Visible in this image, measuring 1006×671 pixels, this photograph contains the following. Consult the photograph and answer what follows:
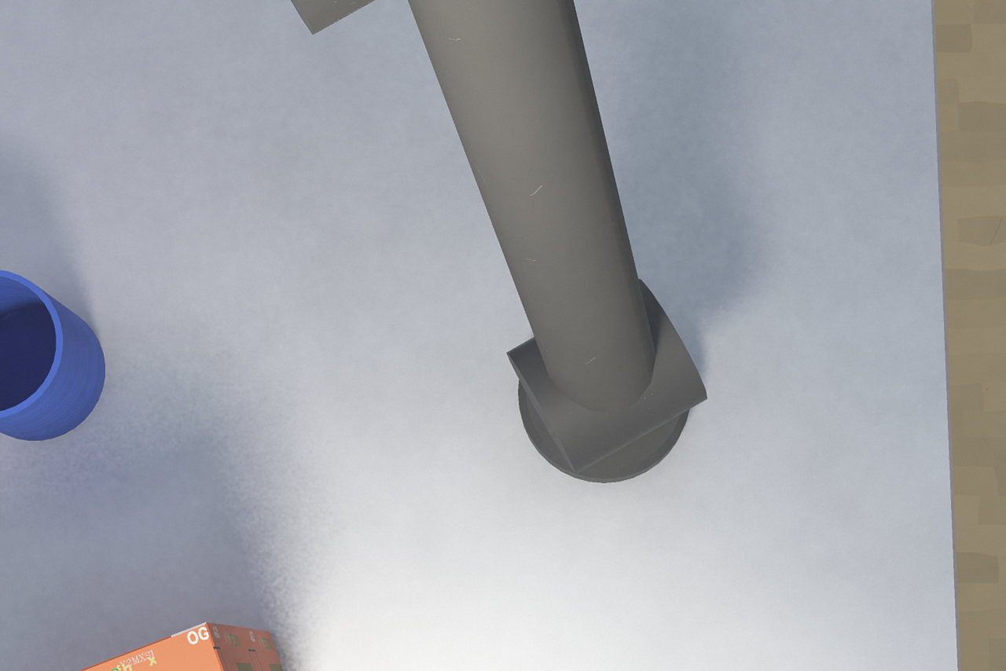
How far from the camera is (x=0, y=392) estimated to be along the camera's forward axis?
1226 millimetres

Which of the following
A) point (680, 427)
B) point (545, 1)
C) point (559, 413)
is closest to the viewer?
point (545, 1)

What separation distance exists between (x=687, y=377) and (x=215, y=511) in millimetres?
265

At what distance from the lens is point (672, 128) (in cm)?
124.0

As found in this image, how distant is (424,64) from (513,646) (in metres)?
0.30

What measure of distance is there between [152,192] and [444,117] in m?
0.15

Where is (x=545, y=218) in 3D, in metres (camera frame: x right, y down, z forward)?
(0.015, -0.041, 0.870)

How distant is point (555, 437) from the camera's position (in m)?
1.12

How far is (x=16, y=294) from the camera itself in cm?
118.8

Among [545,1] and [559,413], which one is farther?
[559,413]

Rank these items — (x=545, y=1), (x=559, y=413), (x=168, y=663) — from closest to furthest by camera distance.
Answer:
(x=545, y=1)
(x=168, y=663)
(x=559, y=413)

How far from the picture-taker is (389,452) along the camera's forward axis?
48.07 inches

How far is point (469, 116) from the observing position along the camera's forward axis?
2.605 ft

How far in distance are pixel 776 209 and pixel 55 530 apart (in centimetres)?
39.6

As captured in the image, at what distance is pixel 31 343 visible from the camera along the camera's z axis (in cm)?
122.9

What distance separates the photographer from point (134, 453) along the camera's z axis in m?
1.22

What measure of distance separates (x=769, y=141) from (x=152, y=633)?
1.298 ft

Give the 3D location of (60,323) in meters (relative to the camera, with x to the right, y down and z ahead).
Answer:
(-0.204, -0.006, 1.128)

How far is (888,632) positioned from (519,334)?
234 millimetres

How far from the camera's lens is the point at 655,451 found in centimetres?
118.2

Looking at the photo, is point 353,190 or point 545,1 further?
point 353,190

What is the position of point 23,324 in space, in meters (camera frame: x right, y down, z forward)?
(-0.241, -0.006, 1.231)

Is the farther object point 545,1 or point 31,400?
point 31,400
